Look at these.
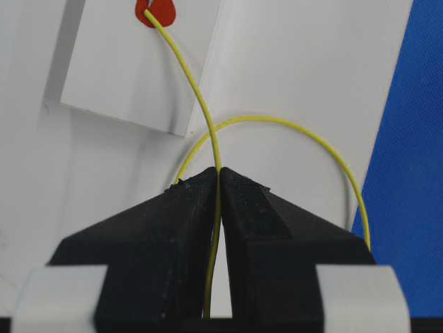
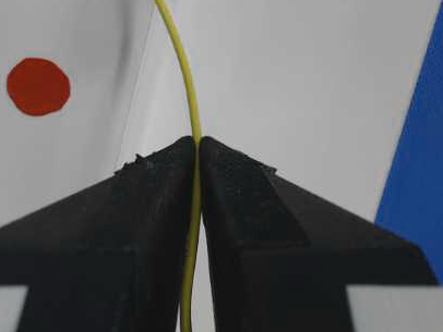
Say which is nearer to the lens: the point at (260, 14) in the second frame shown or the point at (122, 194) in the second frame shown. point at (122, 194) in the second frame shown
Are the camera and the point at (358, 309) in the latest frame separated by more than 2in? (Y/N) Y
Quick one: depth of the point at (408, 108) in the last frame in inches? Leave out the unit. 9.2
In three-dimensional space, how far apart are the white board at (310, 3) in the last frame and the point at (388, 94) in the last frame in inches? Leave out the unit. 1.6
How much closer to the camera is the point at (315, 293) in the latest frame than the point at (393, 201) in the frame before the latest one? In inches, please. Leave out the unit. 6.6
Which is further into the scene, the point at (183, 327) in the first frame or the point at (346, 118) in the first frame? point at (346, 118) in the first frame
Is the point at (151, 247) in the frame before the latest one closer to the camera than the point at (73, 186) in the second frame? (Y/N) Y
